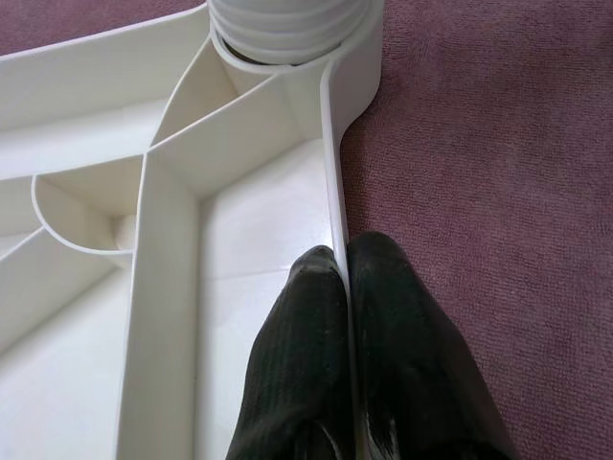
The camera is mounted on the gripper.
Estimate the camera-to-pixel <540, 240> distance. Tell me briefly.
Maybe 11.1 centimetres.
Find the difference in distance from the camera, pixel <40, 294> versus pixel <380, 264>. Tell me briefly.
My estimate is 6.5 centimetres.
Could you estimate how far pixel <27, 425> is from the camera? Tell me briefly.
It's roughly 13.6 centimetres from the lens.
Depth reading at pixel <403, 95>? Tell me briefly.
It's roughly 14.2 centimetres from the lens.
